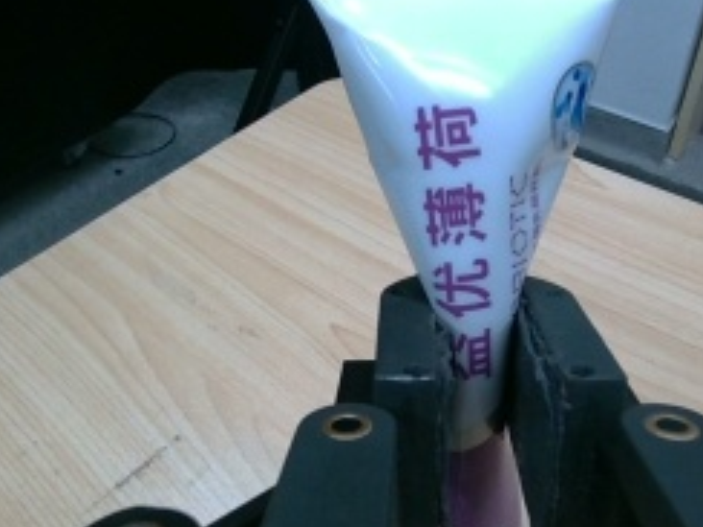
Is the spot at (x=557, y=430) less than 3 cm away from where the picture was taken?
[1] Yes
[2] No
2
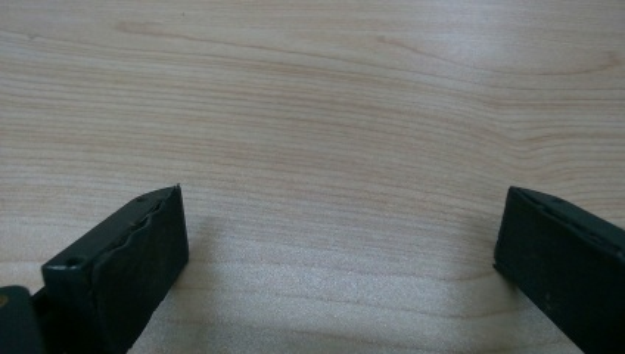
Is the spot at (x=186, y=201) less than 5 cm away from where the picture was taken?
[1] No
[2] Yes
1
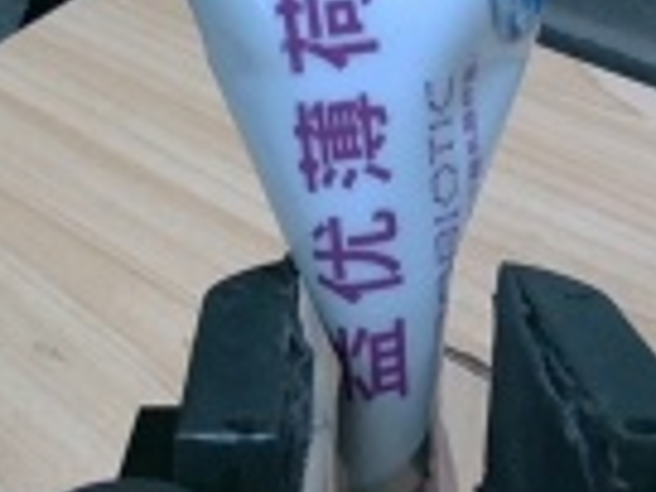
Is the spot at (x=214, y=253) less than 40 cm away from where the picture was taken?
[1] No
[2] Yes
2
